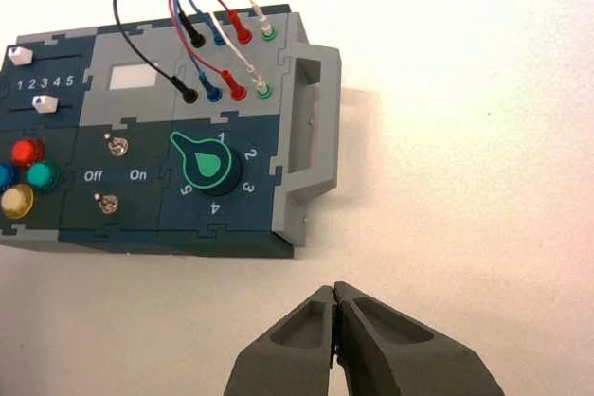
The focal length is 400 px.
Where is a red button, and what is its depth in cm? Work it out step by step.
Location: (27, 149)
Endpoints: (11, 153), (44, 153)
Size in pixels = 44 - 11 = 33 px
Physical size ≈ 2.9 cm
Distance = focal length · physical size / size in pixels = 400 · 2.9 / 33 = 35.2 cm
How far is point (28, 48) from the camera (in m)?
0.413
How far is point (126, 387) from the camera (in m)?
0.395
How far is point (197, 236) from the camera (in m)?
0.325
